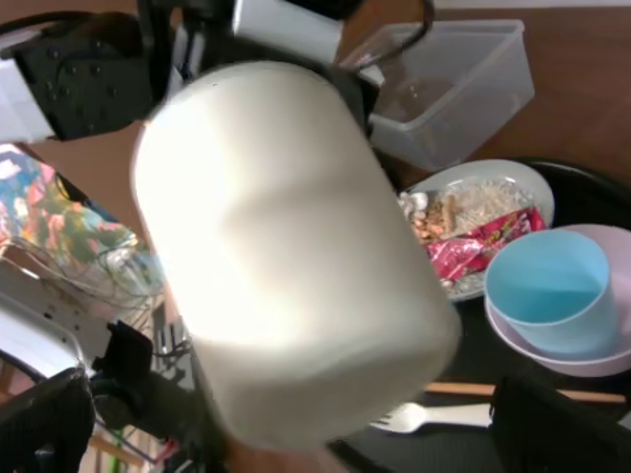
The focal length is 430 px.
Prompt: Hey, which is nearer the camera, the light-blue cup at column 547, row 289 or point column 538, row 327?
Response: point column 538, row 327

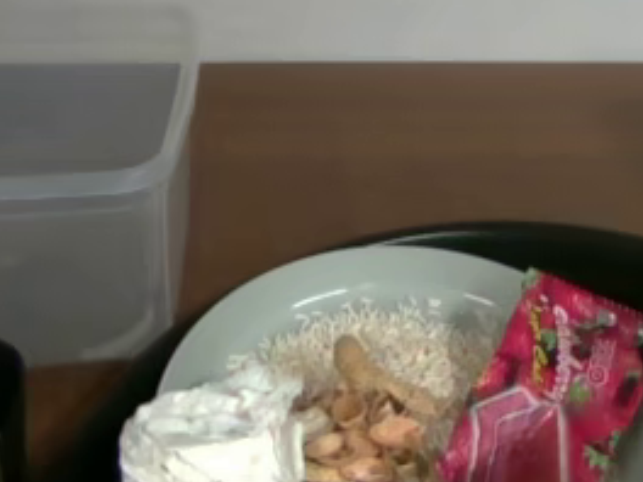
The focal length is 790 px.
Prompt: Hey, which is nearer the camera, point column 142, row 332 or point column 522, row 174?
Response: point column 142, row 332

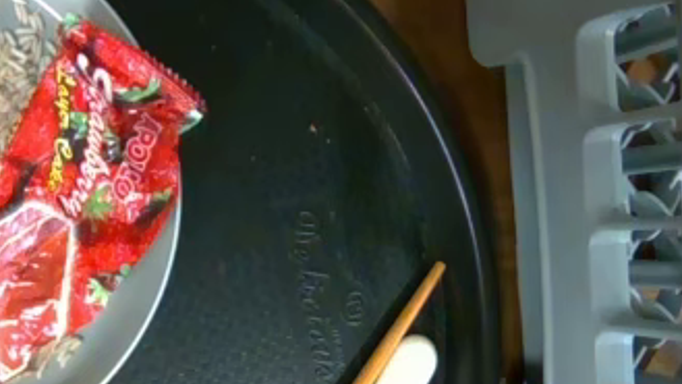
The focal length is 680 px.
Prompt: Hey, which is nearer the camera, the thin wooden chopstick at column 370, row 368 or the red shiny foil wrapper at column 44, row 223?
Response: the red shiny foil wrapper

